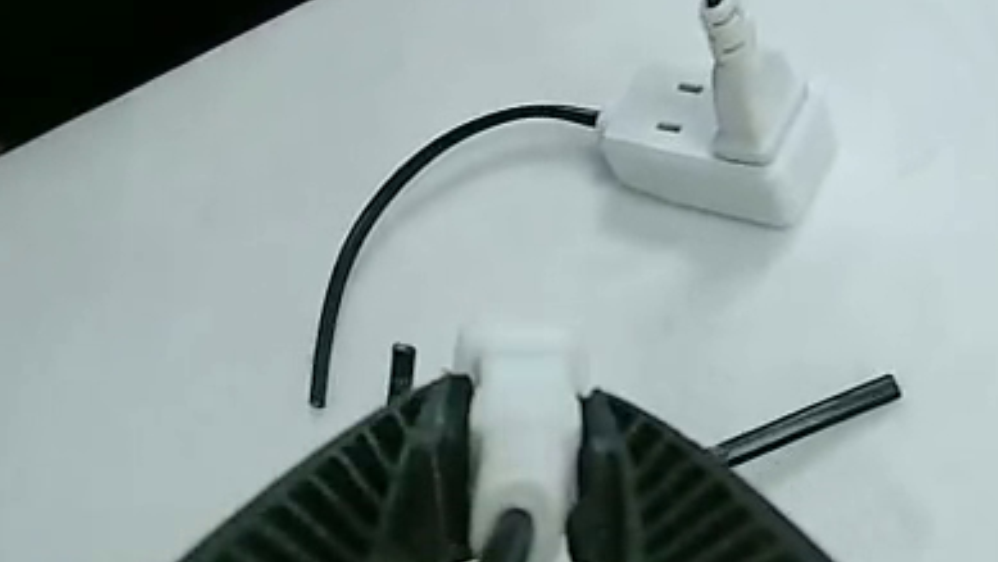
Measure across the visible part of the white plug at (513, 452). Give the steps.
Actual span ≈ 1.2 cm
Edge pixels: (470, 452), (575, 452)
Apparent span = 575 - 470 = 105 px
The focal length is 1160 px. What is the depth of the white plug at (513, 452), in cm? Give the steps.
Depth = focal length * actual span / apparent span = 1160 * 1.2 / 105 = 13.3 cm
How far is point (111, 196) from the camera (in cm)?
37.8
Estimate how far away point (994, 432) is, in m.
0.219
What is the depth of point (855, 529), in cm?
22.1
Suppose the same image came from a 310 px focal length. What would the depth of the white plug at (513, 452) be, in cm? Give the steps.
Depth = focal length * actual span / apparent span = 310 * 1.2 / 105 = 3.5 cm
